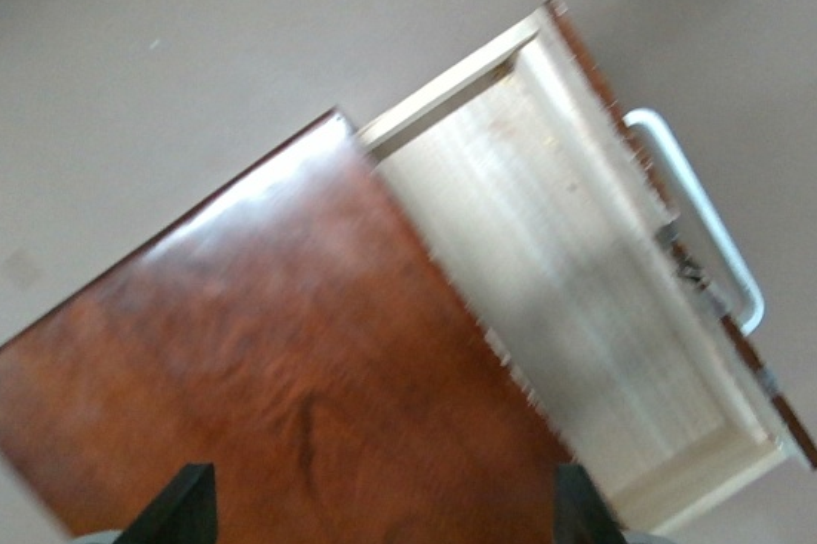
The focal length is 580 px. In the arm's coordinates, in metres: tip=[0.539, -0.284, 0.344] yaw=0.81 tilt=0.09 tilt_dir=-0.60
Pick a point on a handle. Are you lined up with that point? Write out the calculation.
Handle: pixel (648, 125)
Spot straight below the gripper: (397, 330)
Gap right in the image ≈ 0.163 m
Gap up in the image ≈ 0.107 m
Image right, in the arm's axes = (cos(yaw), sin(yaw)) = (cos(0.81), sin(0.81)) = (0.689, 0.724)
Image up, in the arm's axes = (-sin(yaw), cos(yaw)) = (-0.724, 0.689)
Move = gap right · image right + gap up · image up = 0.163 · (0.689, 0.724) + 0.107 · (-0.724, 0.689) = (0.035, 0.192) m
Goal = tip + move = (0.539, -0.284) + (0.035, 0.192) = (0.574, -0.092) m
Length of the move = √(0.035² + 0.192²) = 0.195 m
Lined up (within 0.02 m)? 0.195 ≥ 0.02, so no
